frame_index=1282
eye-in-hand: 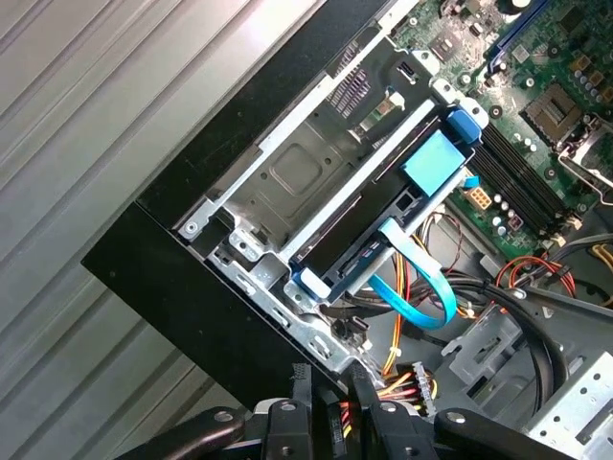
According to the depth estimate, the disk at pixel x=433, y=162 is 7.3 in from the camera.
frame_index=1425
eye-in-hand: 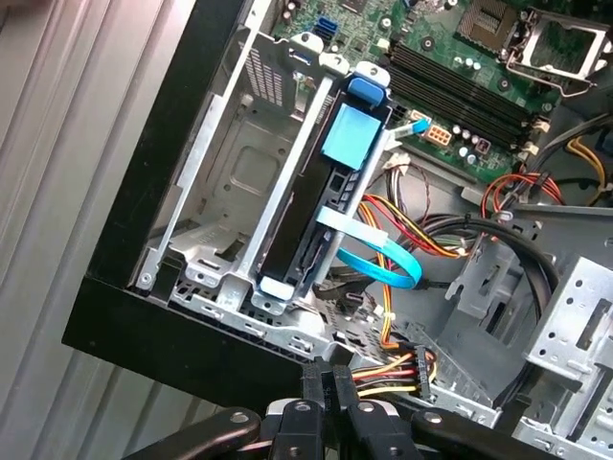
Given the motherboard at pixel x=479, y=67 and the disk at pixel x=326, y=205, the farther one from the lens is the motherboard.
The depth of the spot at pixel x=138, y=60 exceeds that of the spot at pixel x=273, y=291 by 5.6 in.
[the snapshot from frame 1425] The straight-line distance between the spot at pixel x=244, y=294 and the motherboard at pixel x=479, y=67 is 10.8 in.
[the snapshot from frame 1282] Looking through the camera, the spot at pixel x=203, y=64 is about 12.9 in away.
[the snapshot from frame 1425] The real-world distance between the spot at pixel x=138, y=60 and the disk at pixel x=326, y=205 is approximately 9.7 in.
